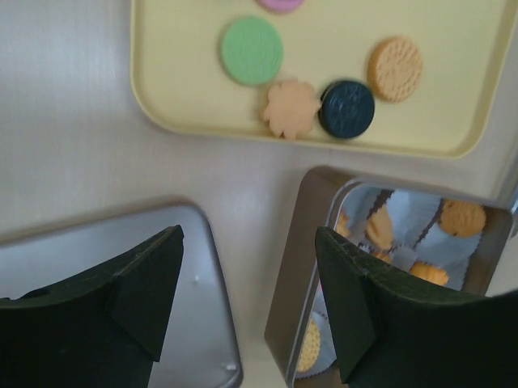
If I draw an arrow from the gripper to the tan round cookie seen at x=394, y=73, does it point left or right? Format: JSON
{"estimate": "right"}
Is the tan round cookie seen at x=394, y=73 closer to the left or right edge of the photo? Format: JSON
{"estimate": "right"}
